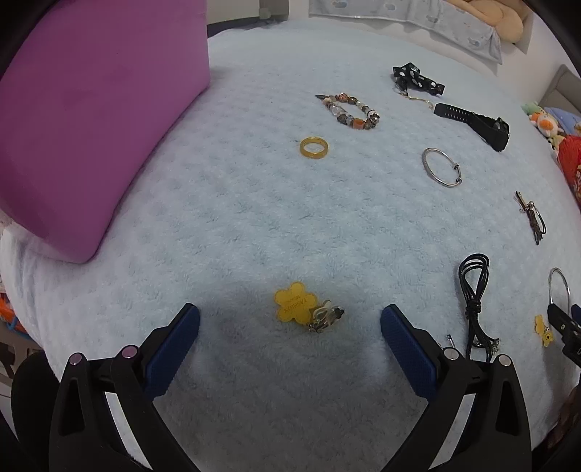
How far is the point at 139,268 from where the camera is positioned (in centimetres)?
11.4

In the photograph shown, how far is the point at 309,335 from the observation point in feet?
0.326

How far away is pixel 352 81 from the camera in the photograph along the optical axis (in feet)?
0.814

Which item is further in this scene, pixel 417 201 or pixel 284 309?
pixel 417 201

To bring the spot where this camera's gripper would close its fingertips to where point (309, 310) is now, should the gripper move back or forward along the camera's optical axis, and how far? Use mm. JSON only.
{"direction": "back", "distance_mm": 28}

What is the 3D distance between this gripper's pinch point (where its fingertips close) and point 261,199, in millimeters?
65

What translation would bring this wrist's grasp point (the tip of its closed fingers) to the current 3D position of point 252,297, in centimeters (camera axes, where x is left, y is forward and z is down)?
(1.9, -2.2, -0.8)

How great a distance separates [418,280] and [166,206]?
0.169 metres

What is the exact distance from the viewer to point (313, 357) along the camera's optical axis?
94 millimetres

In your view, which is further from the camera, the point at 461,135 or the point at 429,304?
the point at 461,135

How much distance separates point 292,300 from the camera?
102 millimetres

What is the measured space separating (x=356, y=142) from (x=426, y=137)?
93mm

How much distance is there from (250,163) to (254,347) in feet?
0.408

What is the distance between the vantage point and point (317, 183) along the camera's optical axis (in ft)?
0.476

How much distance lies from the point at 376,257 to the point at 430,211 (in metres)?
0.063

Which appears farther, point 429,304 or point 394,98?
point 394,98

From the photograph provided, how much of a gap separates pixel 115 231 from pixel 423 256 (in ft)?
0.698

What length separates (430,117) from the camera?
212mm

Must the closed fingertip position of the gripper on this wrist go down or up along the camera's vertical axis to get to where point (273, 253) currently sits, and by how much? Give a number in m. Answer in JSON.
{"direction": "up", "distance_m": 0.029}

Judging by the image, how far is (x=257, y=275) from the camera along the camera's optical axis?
0.374 feet

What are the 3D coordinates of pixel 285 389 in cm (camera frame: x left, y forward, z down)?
(0.3, 8.7, 6.7)

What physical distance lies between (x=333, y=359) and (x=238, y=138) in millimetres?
177

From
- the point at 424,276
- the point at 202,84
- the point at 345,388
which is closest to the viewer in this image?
the point at 345,388

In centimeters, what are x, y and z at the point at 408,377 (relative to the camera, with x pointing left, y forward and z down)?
(-4.9, 7.0, 5.6)

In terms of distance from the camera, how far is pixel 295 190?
14.2cm

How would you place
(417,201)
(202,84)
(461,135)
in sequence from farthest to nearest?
(202,84) > (461,135) > (417,201)

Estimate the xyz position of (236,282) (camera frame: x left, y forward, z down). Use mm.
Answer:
(28, 112, 20)
